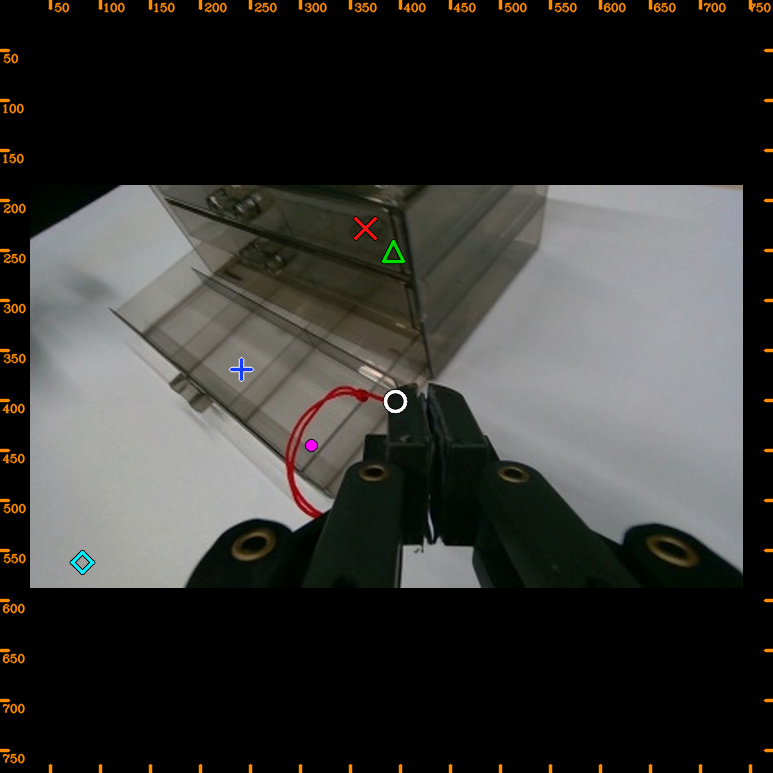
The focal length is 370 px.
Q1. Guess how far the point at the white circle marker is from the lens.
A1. 9.3 centimetres

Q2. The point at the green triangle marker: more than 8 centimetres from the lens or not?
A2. yes

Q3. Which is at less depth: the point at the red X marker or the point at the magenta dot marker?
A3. the point at the red X marker

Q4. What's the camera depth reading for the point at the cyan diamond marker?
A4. 19.4 centimetres

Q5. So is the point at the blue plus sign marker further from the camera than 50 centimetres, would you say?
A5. no

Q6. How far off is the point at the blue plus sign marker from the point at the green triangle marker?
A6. 14.9 centimetres

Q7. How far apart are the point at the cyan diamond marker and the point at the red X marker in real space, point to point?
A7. 22.5 centimetres

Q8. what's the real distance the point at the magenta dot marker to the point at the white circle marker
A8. 12.1 centimetres

